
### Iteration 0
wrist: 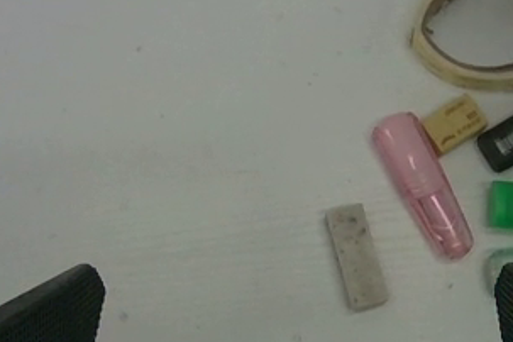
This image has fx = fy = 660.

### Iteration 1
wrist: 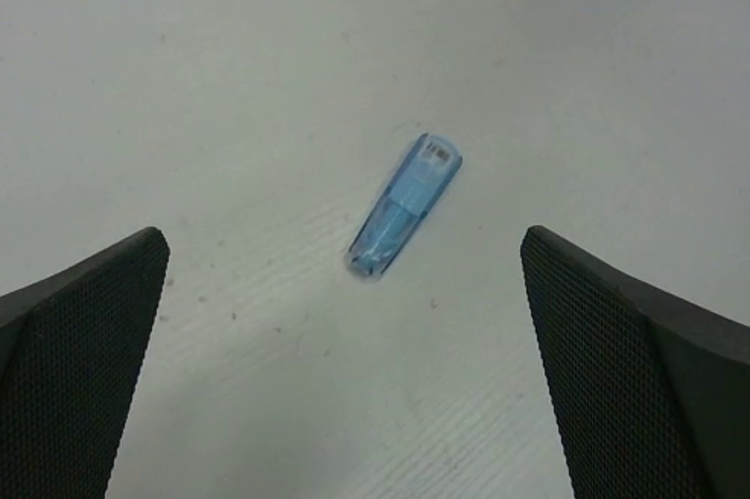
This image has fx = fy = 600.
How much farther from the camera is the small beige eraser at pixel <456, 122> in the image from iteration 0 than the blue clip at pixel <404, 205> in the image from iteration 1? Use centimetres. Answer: 7.3 cm.
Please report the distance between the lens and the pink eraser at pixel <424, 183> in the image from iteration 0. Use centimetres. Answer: 35.6 cm.
